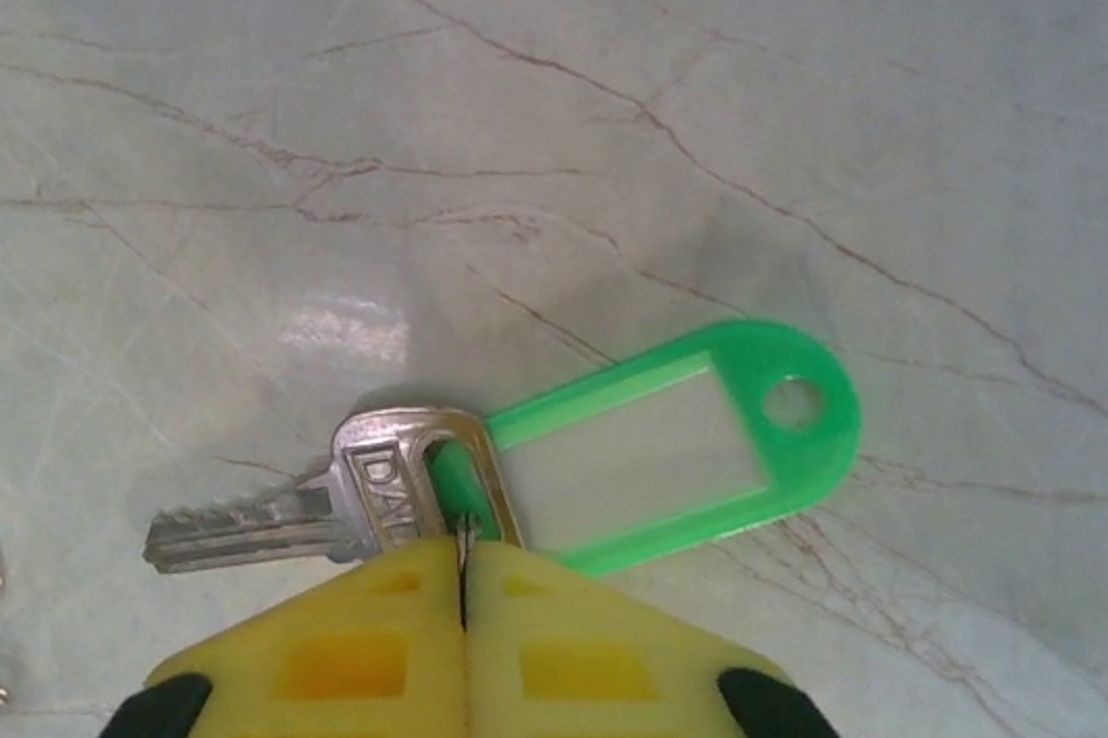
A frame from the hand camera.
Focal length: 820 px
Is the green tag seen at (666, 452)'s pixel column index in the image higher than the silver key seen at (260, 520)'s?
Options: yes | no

yes

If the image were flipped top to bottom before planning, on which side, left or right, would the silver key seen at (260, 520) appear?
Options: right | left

left

